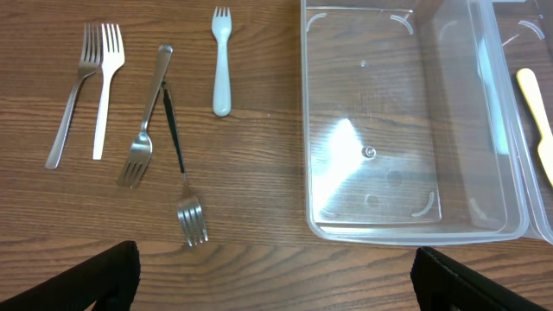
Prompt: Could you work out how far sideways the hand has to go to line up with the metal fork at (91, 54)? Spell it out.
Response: left by nine inches

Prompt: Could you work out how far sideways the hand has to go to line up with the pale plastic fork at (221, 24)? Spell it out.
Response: left by three inches

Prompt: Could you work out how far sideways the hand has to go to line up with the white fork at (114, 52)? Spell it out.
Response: left by eight inches

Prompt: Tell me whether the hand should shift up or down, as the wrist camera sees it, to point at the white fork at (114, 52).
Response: up

